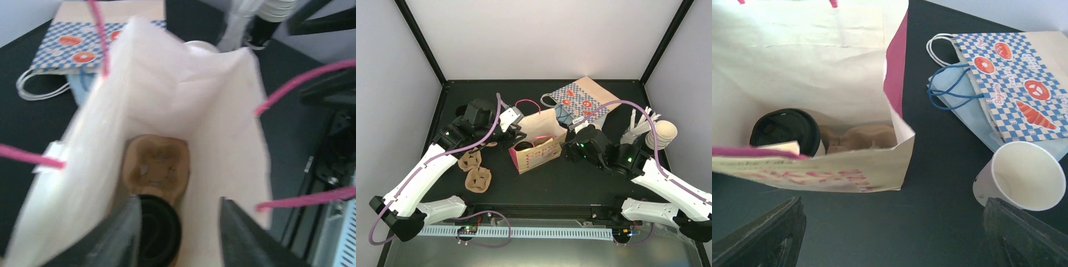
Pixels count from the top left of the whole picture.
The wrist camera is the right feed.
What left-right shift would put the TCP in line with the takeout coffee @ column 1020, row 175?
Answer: 19 centimeters to the right
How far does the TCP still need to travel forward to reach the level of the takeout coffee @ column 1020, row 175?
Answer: 20 centimeters
